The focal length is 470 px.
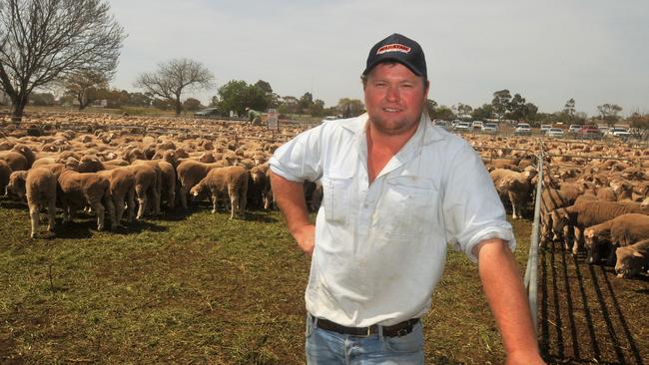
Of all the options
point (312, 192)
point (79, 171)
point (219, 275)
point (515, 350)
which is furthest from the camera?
point (312, 192)

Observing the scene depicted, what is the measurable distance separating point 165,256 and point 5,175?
6495 millimetres

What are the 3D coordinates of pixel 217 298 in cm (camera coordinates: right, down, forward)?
(-156, 169, 677)

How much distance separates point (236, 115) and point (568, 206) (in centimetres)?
6460

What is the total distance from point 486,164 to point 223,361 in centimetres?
1592

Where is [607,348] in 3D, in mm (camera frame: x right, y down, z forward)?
(3446, 2024, 5680)

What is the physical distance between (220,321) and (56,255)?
413 cm

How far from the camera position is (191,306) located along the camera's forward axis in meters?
6.45

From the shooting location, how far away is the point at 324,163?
7.61 ft

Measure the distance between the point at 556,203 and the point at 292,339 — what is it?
30.4 ft

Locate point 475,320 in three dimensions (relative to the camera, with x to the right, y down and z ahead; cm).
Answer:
(205, 187, 631)

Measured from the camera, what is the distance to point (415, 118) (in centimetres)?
212

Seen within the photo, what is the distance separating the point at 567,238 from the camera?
33.7ft

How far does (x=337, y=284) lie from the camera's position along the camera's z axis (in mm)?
2178

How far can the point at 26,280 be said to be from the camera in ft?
23.3

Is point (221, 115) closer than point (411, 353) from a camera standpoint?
No

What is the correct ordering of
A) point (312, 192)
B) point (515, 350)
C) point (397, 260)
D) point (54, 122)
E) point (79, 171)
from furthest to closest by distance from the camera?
point (54, 122) > point (312, 192) > point (79, 171) > point (397, 260) > point (515, 350)

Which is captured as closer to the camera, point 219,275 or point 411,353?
point 411,353

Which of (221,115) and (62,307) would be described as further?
(221,115)

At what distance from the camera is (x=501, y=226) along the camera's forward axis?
1.75 m

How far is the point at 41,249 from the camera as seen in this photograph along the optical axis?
8633mm

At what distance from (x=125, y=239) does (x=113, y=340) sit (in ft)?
15.0

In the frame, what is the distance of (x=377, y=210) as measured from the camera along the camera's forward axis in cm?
204
